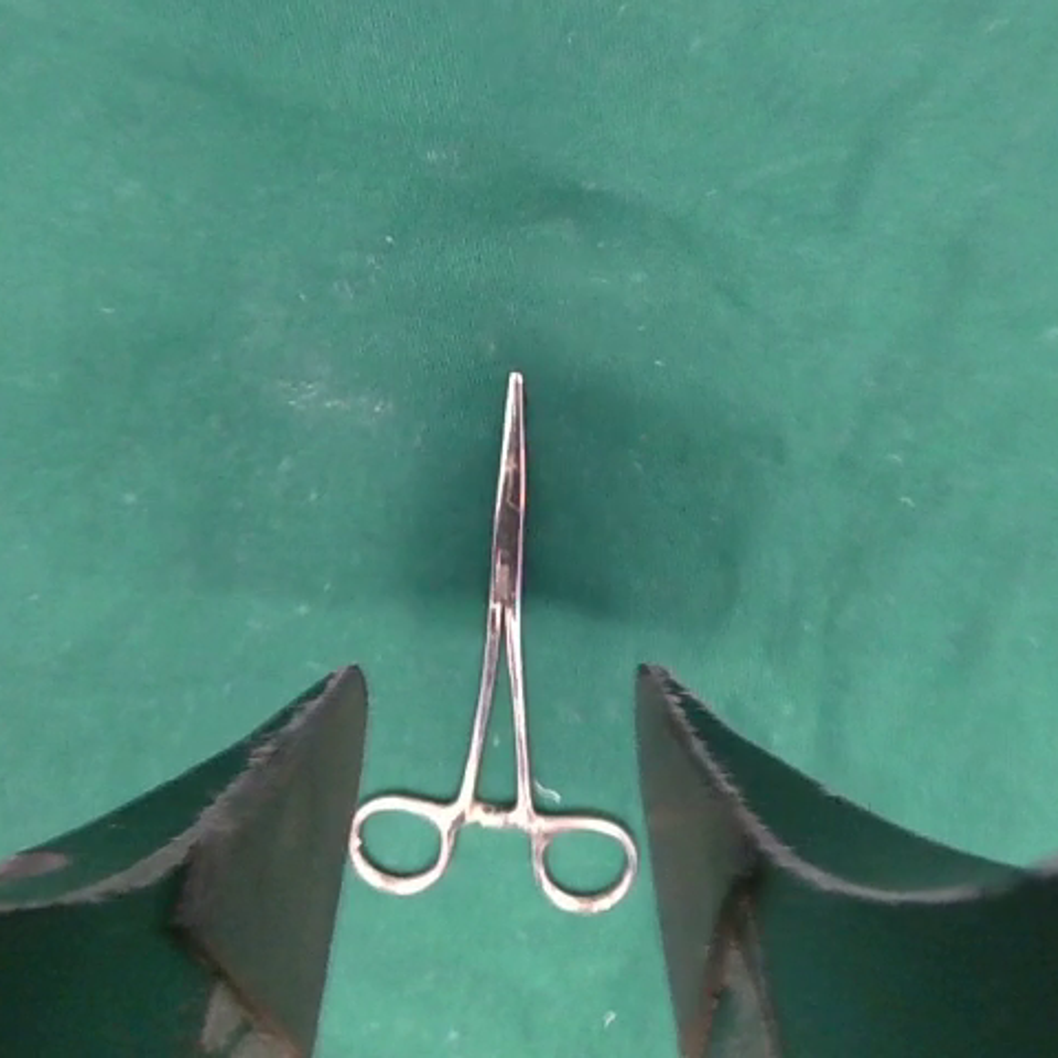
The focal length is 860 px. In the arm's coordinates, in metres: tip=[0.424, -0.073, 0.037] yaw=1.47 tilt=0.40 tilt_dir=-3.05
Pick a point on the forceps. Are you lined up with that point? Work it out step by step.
Forceps: at (505, 583)
Spot straight below the gripper: (514, 616)
Error right in the image ~ -0.002 m
Error up in the image ~ 0.007 m
Image right, in the arm's axes = (cos(yaw), sin(yaw)) = (cos(1.47), sin(1.47)) = (0.101, 0.995)
Image up, in the arm's axes = (-sin(yaw), cos(yaw)) = (-0.995, 0.101)
Move = error right * image right + error up * image up = -0.002 * (0.101, 0.995) + 0.007 * (-0.995, 0.101) = (-0.007, -0.001) m
Target = tip + move = (0.424, -0.073) + (-0.007, -0.001) = (0.417, -0.074) m
Distance to move = sqrt((-0.007)**2 + (-0.001)**2) = 0.007 m
Lined up (within 0.02 m)? 0.007 < 0.02, so yes
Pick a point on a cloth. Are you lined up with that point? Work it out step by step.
Cloth: at (889, 331)
Spot straight below the gripper: (514, 616)
Error right in the image ~ 0.062 m
Error up in the image ~ 0.056 m
Image right, in the arm's axes = (cos(yaw), sin(yaw)) = (cos(1.47), sin(1.47)) = (0.101, 0.995)
Image up, in the arm's axes = (-sin(yaw), cos(yaw)) = (-0.995, 0.101)
Move = error right * image right + error up * image up = 0.062 * (0.101, 0.995) + 0.056 * (-0.995, 0.101) = (-0.049, 0.067) m
Target = tip + move = (0.424, -0.073) + (-0.049, 0.067) = (0.375, -0.006) m
Distance to move = sqrt((-0.049)**2 + 0.067**2) = 0.083 m
Lined up (within 0.02 m)? 0.083 >= 0.02, so no
